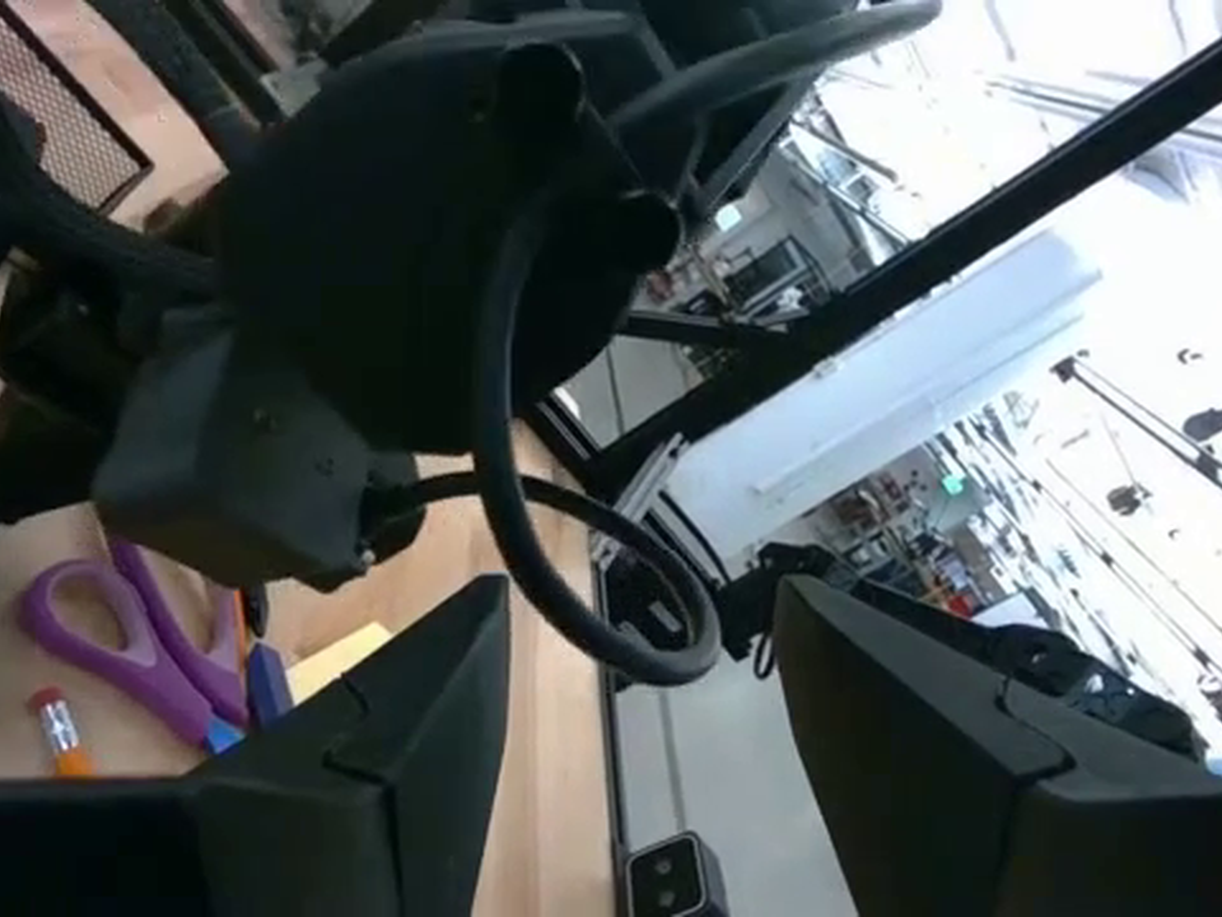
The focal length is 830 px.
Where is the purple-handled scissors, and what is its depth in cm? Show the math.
Location: (184, 678)
Edges: (55, 566), (242, 689)
Size in the image = sqrt((242 - 55)^2 + (689 - 566)^2) = 224 px
Physical size ≈ 7.6 cm
Distance from the camera = focal length * physical size / size in the image = 830 * 7.6 / 224 = 28.2 cm
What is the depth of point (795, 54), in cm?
13.6
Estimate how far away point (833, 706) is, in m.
0.087
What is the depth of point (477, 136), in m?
0.119
